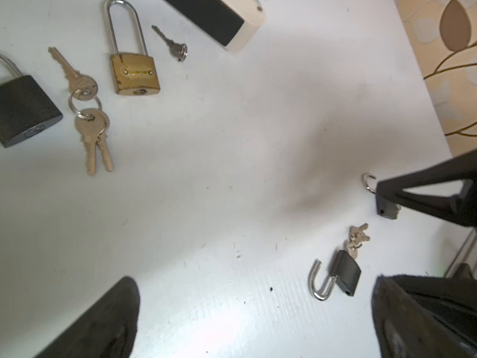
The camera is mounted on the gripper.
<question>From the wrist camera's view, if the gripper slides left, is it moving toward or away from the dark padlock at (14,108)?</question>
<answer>toward</answer>
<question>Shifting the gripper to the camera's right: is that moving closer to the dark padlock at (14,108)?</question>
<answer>no</answer>
